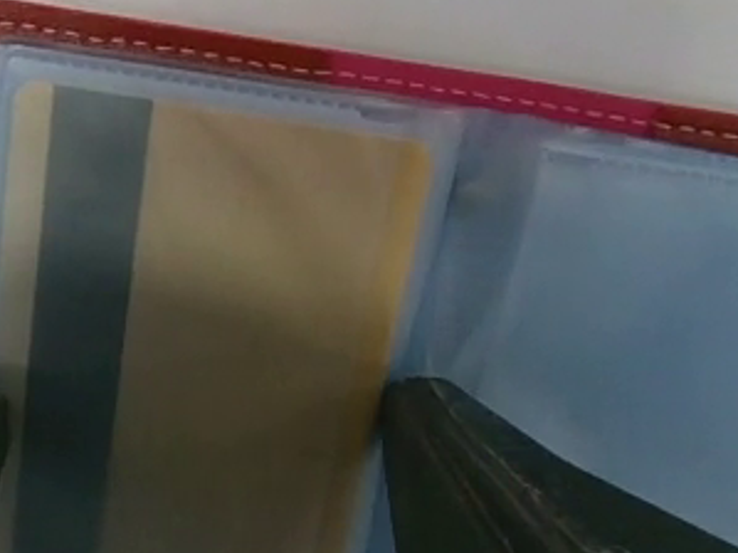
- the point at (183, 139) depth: 0.139m
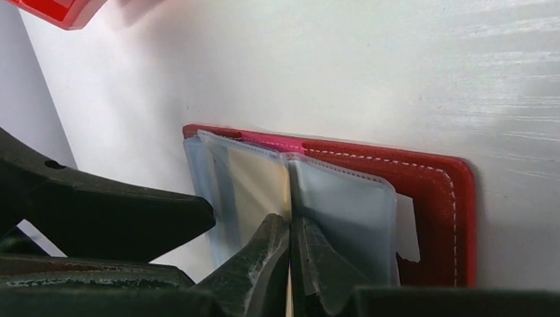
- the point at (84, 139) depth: 0.483m
